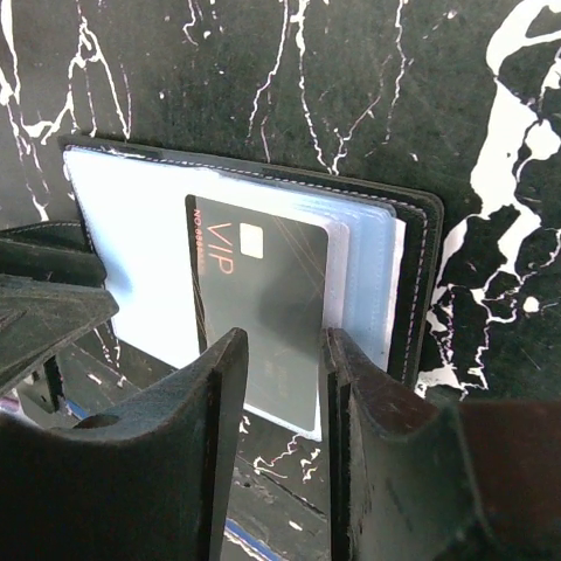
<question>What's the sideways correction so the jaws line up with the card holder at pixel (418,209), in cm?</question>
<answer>3.9 cm right</answer>
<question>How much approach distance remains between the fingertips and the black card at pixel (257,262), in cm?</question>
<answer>2.4 cm</answer>
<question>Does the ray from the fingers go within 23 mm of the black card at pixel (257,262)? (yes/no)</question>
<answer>yes</answer>
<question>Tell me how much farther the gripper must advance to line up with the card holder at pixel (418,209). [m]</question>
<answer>0.013 m</answer>
